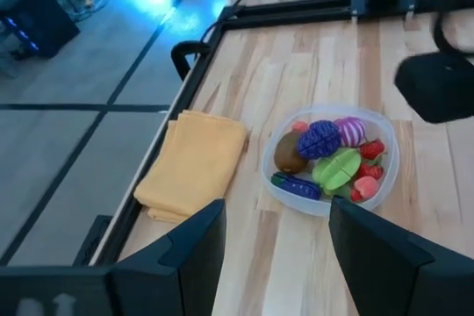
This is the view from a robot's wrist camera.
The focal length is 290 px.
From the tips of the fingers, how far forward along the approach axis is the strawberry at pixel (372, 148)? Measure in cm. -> 27.4 centimeters
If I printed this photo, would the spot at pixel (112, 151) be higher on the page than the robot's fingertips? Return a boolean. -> true
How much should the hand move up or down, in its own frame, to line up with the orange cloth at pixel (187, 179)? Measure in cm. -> down 11.9 centimeters
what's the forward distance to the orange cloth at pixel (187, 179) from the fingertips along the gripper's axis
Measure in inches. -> 11.9 inches
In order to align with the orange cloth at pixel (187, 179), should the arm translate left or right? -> left
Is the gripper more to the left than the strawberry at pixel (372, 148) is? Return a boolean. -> true
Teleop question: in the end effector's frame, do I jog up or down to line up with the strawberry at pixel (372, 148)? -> down
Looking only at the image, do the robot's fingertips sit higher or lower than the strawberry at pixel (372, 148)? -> lower
